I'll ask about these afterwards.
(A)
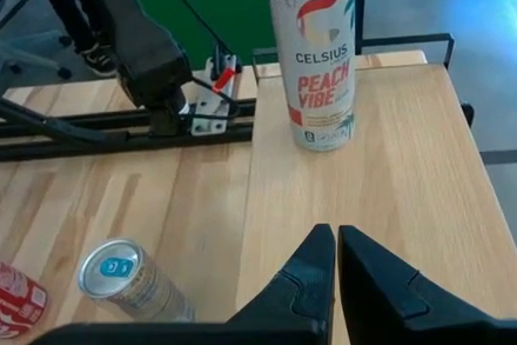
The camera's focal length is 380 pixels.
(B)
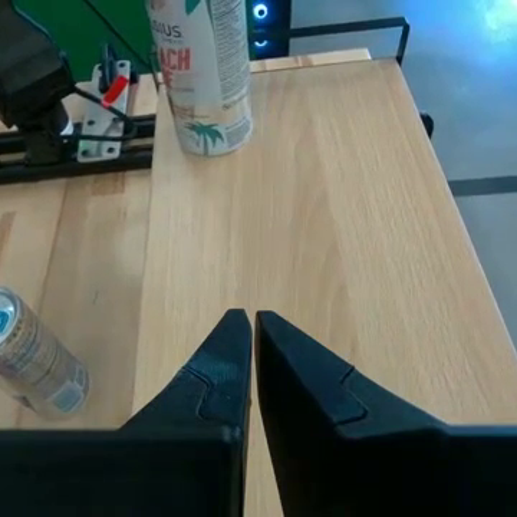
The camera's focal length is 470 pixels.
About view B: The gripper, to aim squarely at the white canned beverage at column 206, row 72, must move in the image up.
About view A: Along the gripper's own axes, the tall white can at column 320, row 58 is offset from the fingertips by 0.001 m to the left, 0.040 m up and 0.192 m forward.
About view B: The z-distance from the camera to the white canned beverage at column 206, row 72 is 0.289 m.
